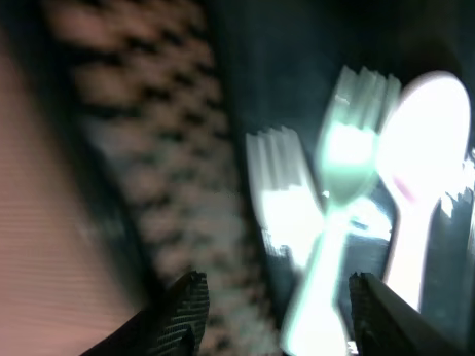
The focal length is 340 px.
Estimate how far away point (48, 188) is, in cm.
18.6
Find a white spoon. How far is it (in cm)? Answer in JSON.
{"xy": [424, 136], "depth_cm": 13.3}
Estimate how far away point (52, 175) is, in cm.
18.1
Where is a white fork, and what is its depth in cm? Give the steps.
Position in the image: (285, 201)
Edges: (254, 209), (313, 191)
Apparent size = sqrt((313 - 254)^2 + (209 - 191)^2) = 62 px
True size: about 3.1 cm
Distance from the camera = focal length * true size / apparent size = 340 * 3.1 / 62 = 17.0 cm
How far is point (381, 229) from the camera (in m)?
0.160
